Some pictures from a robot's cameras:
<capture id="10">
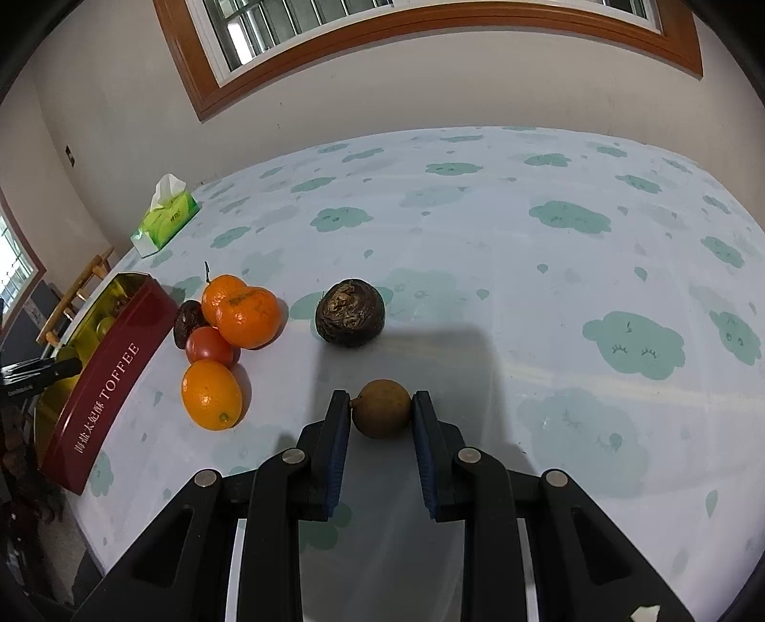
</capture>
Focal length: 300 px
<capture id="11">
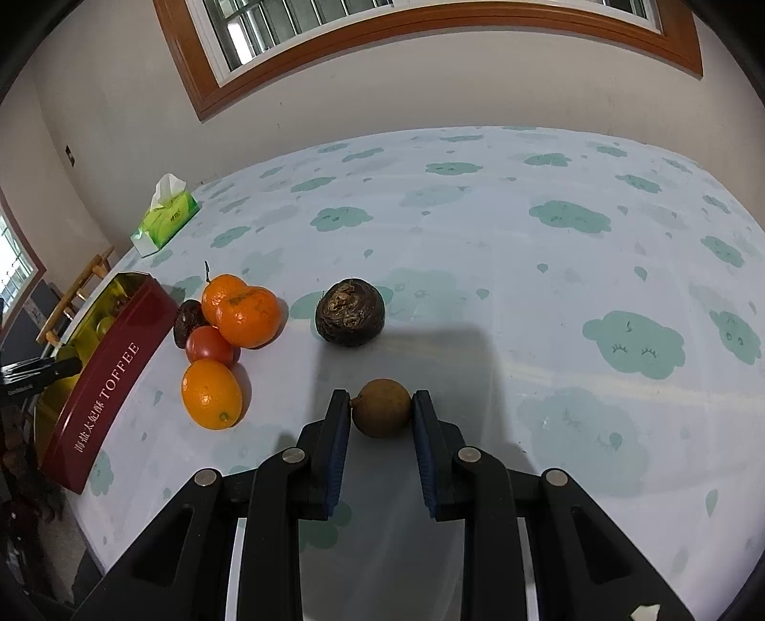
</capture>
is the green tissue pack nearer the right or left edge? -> left
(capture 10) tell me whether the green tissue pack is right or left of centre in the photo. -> left
